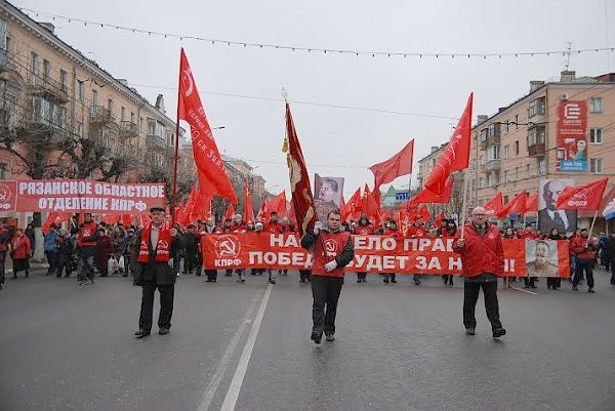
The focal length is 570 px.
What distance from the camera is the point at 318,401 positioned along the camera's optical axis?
16.0 feet

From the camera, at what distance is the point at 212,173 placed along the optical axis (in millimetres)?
10625

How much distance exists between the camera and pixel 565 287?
55.8 ft

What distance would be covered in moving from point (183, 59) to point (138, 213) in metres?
8.18

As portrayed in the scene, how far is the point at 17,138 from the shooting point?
19.7 m

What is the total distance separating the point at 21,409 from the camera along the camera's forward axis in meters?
4.57

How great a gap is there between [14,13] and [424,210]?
2370 cm

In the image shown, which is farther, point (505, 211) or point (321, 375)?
point (505, 211)

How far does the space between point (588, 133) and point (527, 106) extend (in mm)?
6899

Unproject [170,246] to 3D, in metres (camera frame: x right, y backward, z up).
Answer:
(-1.93, -8.05, -0.58)

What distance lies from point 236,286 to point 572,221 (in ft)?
39.3

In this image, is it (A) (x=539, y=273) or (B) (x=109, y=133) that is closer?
(A) (x=539, y=273)

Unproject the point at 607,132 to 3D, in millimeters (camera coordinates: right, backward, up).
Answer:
(24843, -47250, 6030)

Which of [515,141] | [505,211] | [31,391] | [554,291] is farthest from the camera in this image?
[515,141]

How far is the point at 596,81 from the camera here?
49.0 m

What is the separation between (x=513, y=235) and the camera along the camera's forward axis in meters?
17.9

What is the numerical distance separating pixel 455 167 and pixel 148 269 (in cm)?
794

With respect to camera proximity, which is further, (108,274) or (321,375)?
(108,274)

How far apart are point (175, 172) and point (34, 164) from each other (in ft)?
51.9

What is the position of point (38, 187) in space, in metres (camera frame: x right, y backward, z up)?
(-8.12, -17.20, 0.56)

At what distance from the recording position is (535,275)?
16.2 m

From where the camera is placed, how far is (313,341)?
736 cm

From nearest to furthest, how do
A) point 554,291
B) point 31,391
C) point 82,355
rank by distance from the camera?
point 31,391 → point 82,355 → point 554,291
